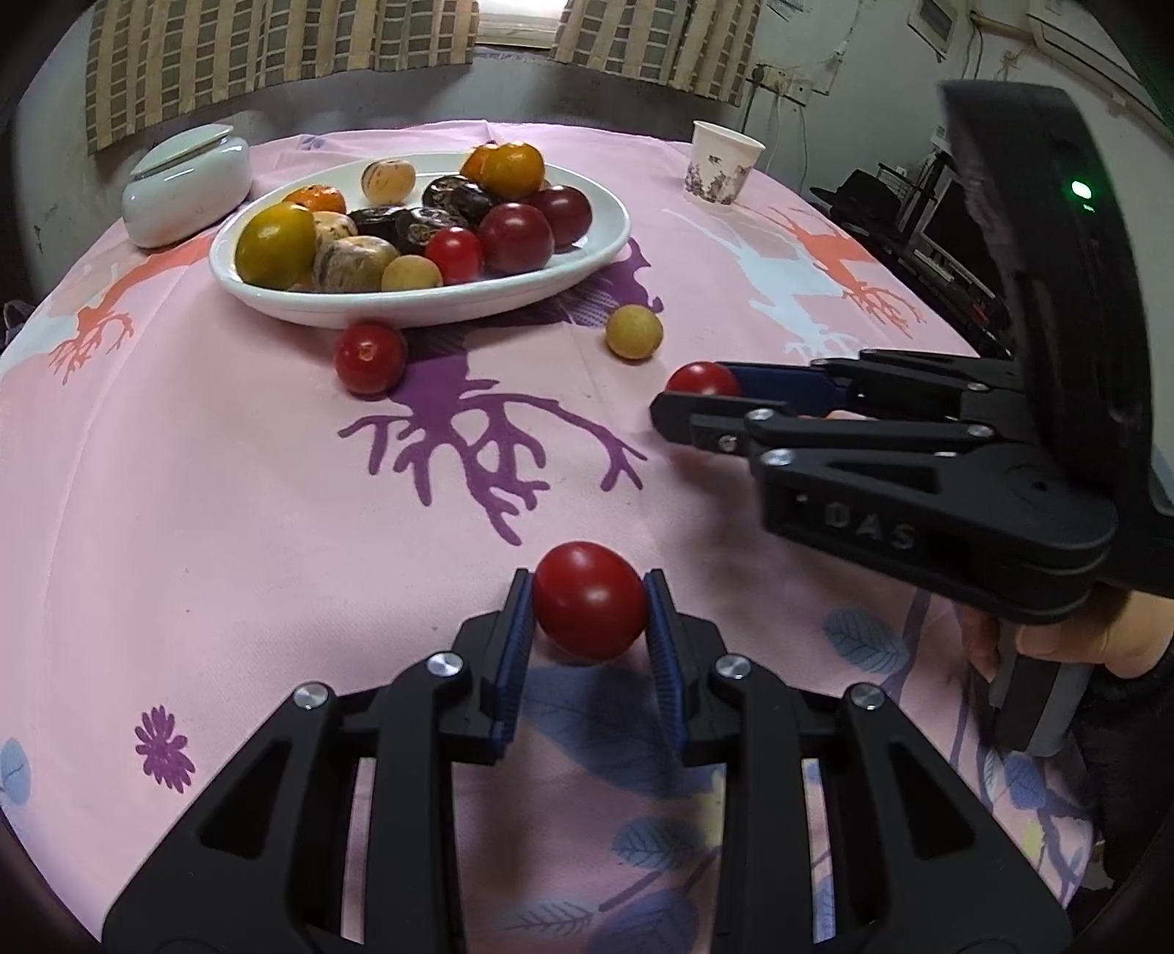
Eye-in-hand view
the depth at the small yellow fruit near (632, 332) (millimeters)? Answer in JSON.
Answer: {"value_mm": 193}
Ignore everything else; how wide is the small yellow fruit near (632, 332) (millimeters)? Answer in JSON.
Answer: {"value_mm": 26}
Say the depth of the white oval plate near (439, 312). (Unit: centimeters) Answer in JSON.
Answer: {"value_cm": 16.5}
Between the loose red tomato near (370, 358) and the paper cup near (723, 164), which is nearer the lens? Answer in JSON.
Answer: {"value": "loose red tomato"}
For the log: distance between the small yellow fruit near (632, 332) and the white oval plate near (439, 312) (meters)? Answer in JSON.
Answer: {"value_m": 0.083}
